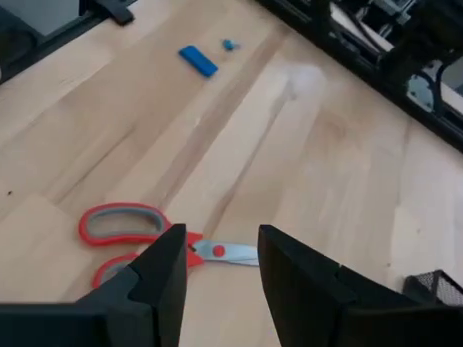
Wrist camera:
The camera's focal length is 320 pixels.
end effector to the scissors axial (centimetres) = 14.4
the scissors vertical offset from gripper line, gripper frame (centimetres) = 9.8 down
